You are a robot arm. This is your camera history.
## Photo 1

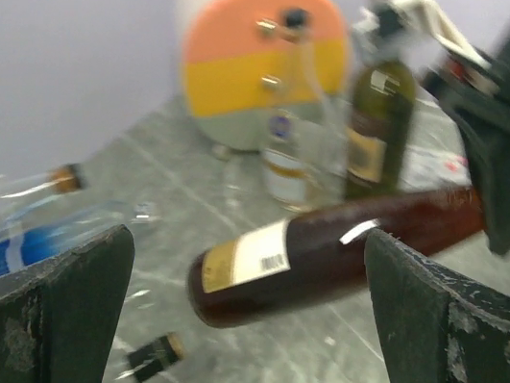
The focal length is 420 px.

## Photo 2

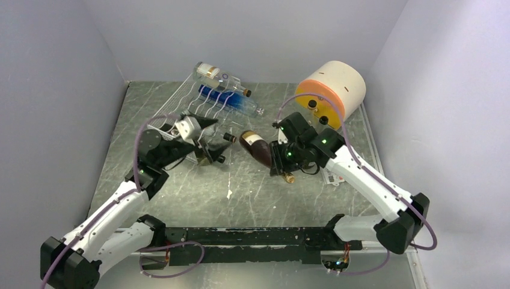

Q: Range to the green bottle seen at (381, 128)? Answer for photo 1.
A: Around 16.9 in
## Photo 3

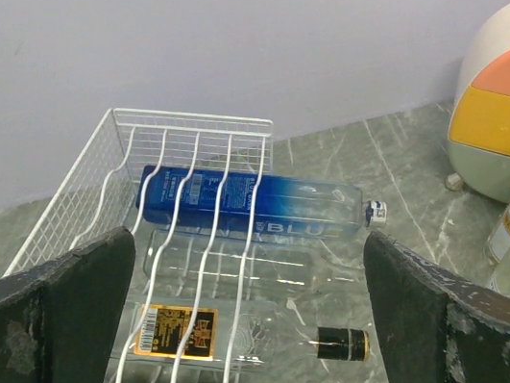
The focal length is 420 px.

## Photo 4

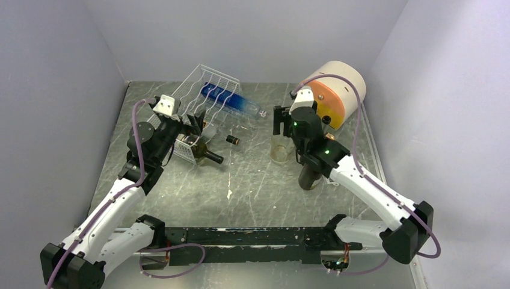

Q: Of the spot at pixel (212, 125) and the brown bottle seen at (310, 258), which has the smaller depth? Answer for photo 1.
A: The brown bottle seen at (310, 258)
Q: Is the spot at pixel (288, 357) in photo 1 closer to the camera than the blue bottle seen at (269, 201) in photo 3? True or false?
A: True
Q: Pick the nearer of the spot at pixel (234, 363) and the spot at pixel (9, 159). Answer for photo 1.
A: The spot at pixel (234, 363)
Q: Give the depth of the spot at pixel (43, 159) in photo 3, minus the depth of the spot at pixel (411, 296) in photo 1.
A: 18.6 in
